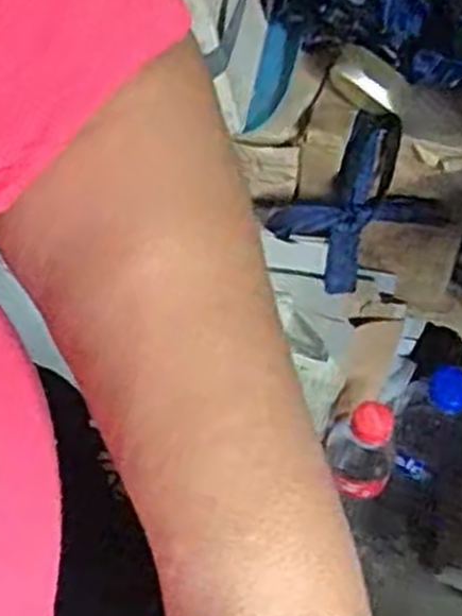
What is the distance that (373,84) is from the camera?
51.7 centimetres

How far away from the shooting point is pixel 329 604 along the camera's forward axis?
21.1 cm

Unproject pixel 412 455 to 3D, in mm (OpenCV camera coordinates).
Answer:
(142, 116, 683)

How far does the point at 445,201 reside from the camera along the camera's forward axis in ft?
1.743

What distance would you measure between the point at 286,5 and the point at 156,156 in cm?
35.0

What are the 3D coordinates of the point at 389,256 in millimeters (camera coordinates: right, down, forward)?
(110, -37, 594)

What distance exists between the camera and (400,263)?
1.963 feet

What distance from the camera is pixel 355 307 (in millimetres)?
611

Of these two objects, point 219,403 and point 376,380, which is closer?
point 219,403

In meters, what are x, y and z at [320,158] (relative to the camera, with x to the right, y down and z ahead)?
(0.055, -0.094, 0.527)

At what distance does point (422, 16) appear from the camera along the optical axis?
511 mm

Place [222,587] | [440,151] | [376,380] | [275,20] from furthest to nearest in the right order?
[376,380]
[275,20]
[440,151]
[222,587]

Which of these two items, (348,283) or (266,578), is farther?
(348,283)

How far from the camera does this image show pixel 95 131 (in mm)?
242

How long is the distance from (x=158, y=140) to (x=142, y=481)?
0.326ft

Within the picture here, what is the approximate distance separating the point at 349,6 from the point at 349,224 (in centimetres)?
13.7

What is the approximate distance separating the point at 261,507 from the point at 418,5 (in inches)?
15.34

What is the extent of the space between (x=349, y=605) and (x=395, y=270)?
411mm

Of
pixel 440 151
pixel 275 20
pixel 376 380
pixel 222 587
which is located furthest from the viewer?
pixel 376 380

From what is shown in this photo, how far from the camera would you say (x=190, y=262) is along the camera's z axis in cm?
23.6

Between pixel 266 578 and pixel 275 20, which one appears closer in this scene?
pixel 266 578

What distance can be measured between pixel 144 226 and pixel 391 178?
0.330m

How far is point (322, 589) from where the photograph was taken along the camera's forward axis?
21.1 centimetres
